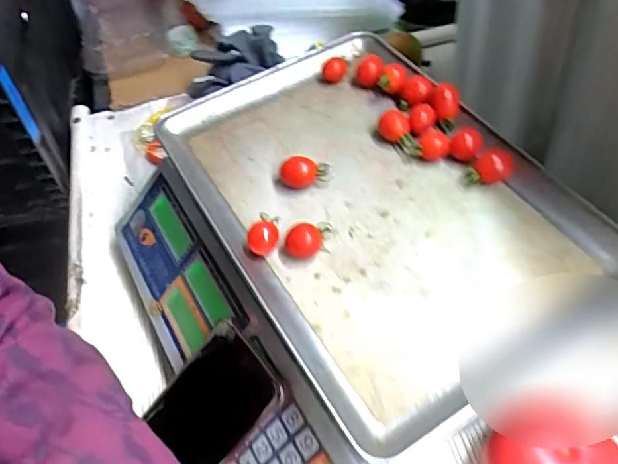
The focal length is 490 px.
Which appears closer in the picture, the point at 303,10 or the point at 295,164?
the point at 295,164

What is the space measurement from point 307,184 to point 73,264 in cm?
25.5

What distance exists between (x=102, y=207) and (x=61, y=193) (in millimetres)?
44

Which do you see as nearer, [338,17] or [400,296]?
[400,296]

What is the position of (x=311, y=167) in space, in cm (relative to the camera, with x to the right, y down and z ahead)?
(0.2, -5.0, 38.1)

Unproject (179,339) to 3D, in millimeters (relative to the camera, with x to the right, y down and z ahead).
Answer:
(-107, 88, 405)

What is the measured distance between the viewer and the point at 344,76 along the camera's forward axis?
0.464m

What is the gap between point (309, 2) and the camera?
611 millimetres

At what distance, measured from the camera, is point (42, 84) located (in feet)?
1.967

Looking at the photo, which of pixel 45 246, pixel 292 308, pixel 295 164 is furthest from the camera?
pixel 45 246

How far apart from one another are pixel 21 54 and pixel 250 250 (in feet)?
1.279

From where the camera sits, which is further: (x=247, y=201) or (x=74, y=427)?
(x=247, y=201)

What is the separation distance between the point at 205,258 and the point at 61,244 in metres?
0.282

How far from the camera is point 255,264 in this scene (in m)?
0.350

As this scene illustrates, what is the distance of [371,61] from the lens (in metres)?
0.445

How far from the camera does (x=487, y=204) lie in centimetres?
37.1

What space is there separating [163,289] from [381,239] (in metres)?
0.197

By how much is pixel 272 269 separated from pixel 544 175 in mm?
222

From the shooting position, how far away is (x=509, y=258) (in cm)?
35.0

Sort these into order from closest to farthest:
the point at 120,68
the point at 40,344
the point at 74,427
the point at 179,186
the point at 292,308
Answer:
the point at 74,427
the point at 40,344
the point at 292,308
the point at 179,186
the point at 120,68

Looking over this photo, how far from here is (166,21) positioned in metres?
0.749

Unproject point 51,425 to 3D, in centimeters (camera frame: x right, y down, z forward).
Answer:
(-11.5, 8.6, 22.0)

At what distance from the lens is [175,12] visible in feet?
2.378
